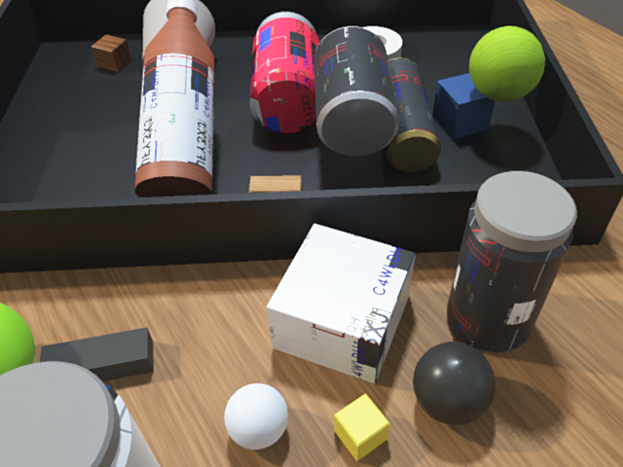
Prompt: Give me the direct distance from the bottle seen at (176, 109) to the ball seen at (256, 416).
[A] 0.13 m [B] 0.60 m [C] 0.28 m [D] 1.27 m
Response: C

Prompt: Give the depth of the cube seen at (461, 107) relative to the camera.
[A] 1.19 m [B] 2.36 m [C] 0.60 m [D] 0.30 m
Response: C

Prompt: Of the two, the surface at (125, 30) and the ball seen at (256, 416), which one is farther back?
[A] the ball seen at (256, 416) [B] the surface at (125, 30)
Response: B

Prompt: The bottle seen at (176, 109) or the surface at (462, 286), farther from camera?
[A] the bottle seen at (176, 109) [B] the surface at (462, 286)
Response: A

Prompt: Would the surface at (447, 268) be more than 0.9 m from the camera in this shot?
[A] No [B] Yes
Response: A

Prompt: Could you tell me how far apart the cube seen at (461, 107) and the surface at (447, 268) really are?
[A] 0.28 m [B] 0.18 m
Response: B

